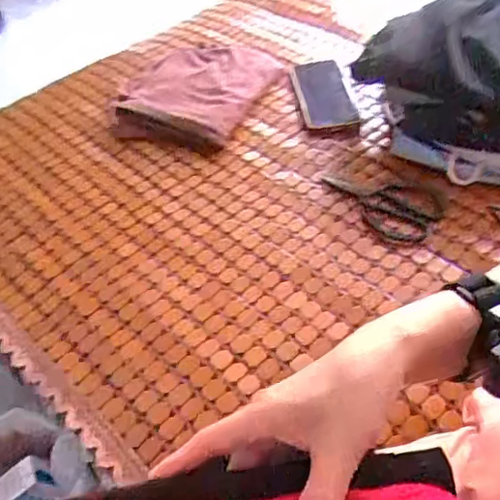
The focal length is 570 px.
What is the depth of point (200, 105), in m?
0.851
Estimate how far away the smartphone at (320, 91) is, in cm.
84.7
